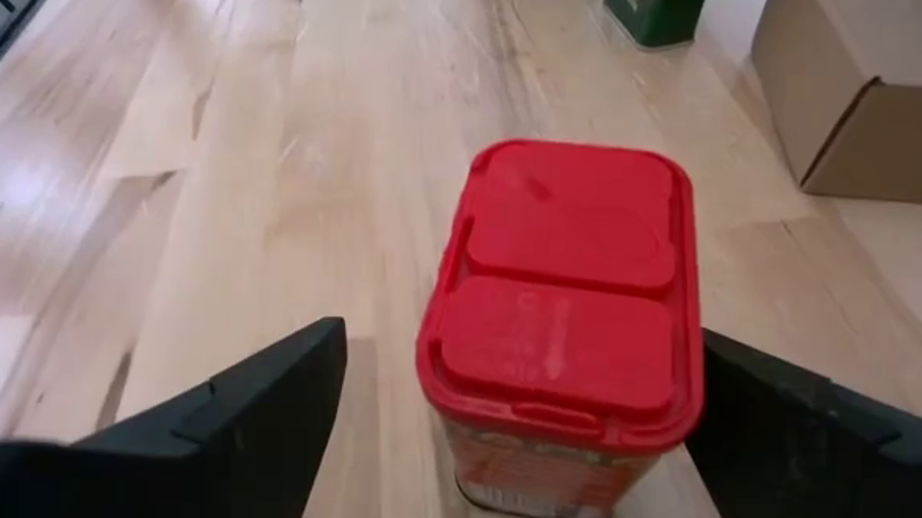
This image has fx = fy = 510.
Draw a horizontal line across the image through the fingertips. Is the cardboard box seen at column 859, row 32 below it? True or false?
false

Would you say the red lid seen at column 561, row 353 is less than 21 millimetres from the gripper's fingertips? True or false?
false

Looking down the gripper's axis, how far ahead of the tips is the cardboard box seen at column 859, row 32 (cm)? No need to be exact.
10

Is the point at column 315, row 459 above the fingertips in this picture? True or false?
false

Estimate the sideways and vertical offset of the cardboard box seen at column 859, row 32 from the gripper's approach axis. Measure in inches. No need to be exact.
5 right / 3 up

